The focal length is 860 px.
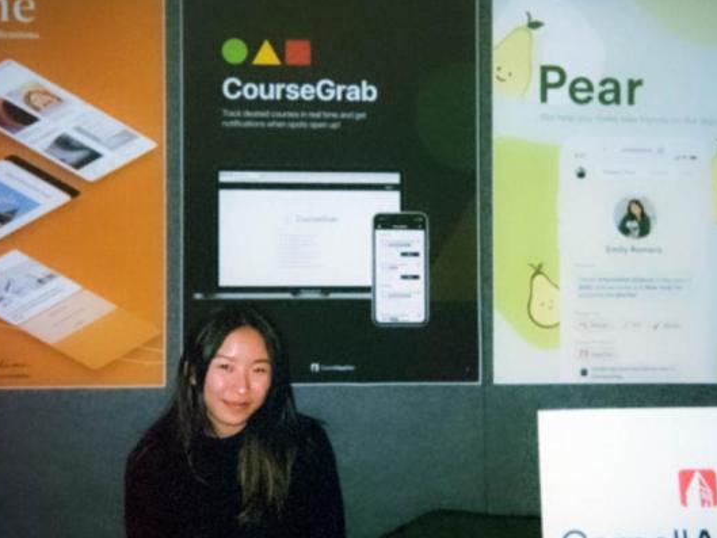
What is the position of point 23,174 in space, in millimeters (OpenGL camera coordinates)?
(-766, 219, -2064)

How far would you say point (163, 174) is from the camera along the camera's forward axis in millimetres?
2050

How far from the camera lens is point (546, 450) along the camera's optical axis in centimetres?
168

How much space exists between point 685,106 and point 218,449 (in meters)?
1.38

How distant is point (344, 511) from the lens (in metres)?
2.01

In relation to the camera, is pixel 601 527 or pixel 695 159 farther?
pixel 695 159

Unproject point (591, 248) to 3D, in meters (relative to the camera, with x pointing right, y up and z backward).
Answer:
(0.56, 0.05, -2.02)

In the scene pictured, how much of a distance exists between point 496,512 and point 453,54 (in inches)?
43.1

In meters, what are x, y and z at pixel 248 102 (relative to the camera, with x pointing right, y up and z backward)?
(-0.25, 0.39, -2.04)

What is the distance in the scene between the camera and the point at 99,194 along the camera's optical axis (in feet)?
6.74

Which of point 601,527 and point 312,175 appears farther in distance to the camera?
point 312,175

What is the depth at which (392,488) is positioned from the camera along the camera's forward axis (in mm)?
2012

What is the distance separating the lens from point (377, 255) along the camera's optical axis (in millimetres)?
2023

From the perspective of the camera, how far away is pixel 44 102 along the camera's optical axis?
2.07 m

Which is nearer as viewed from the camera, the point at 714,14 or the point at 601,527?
the point at 601,527

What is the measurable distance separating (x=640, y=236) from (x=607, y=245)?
8 centimetres

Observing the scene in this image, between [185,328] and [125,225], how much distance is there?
0.28m

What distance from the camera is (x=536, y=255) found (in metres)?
2.02

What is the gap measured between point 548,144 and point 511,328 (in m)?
0.45

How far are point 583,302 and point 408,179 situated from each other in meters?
0.51

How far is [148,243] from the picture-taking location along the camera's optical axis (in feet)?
6.71
